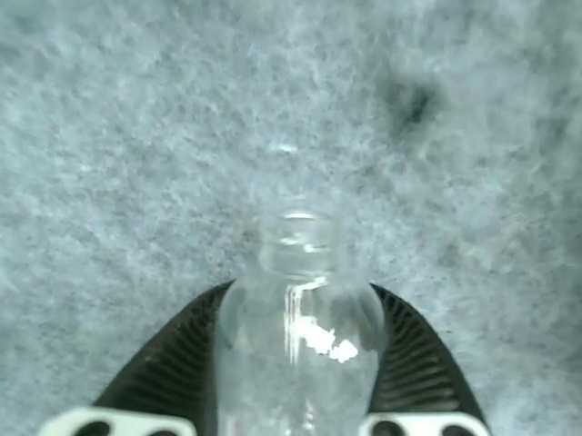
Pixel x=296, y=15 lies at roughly 0.10 m from the camera.
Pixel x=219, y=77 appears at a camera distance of 0.10 m.
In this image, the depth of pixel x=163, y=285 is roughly 0.12 m.
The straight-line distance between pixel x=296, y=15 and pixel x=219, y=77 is 0.02 m.
